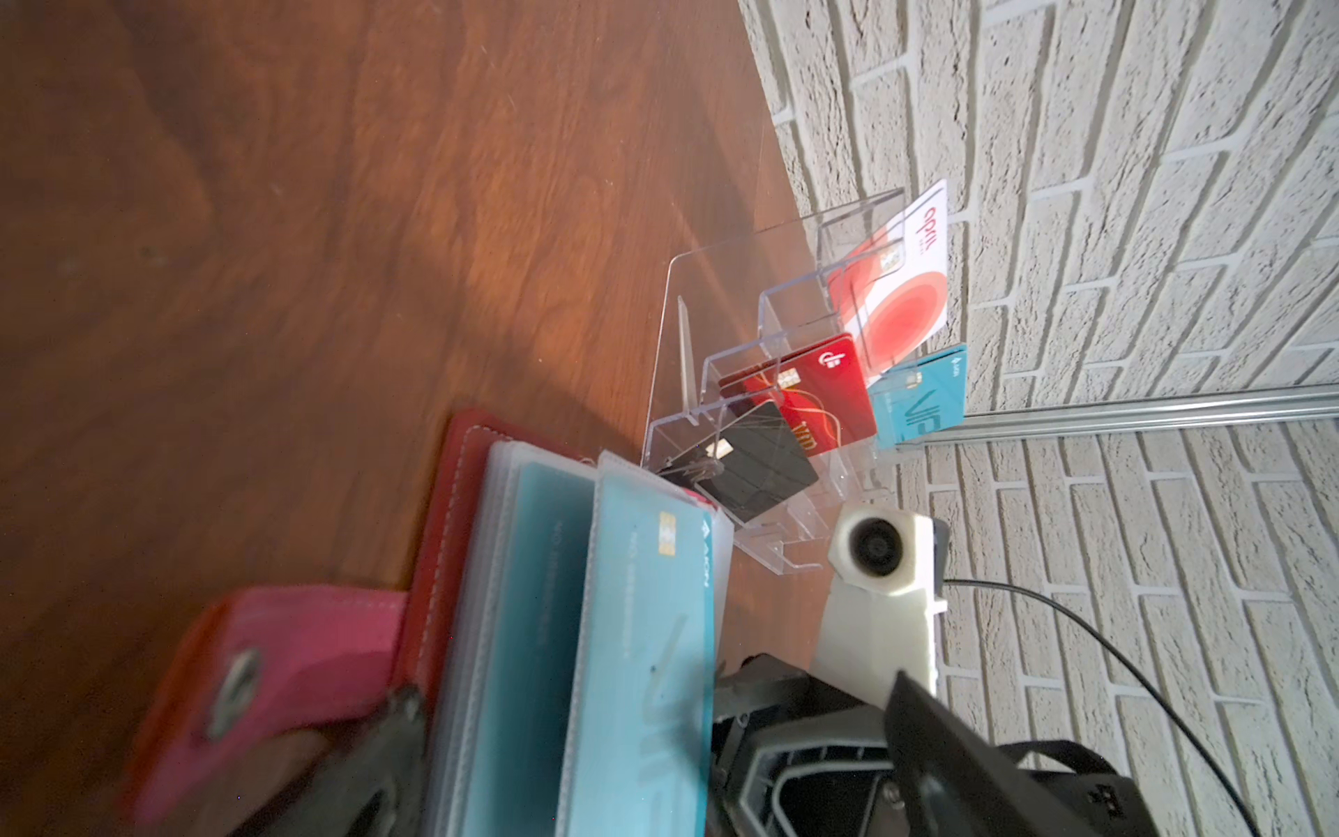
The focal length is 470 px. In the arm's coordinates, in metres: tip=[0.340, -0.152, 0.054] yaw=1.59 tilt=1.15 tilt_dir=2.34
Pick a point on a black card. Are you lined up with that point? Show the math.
Black card: pixel (760, 472)
Going straight down, the gripper lands at: (597, 696)
Error right in the picture ≈ 0.114 m
Error up in the picture ≈ 0.058 m
Picture right, in the arm's axes = (cos(yaw), sin(yaw)) = (cos(1.59), sin(1.59)) = (-0.019, 1.000)
Picture up, in the arm's axes = (-sin(yaw), cos(yaw)) = (-1.000, -0.019)
Move = error right × picture right + error up × picture up = 0.114 × (-0.019, 1.000) + 0.058 × (-1.000, -0.019) = (-0.060, 0.113) m
Goal = tip + move = (0.340, -0.152) + (-0.060, 0.113) = (0.280, -0.039) m
Distance to move = √((-0.060)² + 0.113²) = 0.128 m
Lined up (within 0.02 m)? 0.128 ≥ 0.02, so no
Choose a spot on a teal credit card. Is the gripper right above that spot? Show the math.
Teal credit card: pixel (918, 396)
Going straight down, the gripper lands at: (597, 696)
Error right in the picture ≈ 0.226 m
Error up in the picture ≈ 0.109 m
Picture right, in the arm's axes = (cos(yaw), sin(yaw)) = (cos(1.59), sin(1.59)) = (-0.019, 1.000)
Picture up, in the arm's axes = (-sin(yaw), cos(yaw)) = (-1.000, -0.019)
Move = error right × picture right + error up × picture up = 0.226 × (-0.019, 1.000) + 0.109 × (-1.000, -0.019) = (-0.113, 0.224) m
Goal = tip + move = (0.340, -0.152) + (-0.113, 0.224) = (0.227, 0.072) m
Distance to move = √((-0.113)² + 0.224²) = 0.251 m
Lined up (within 0.02 m)? 0.251 ≥ 0.02, so no
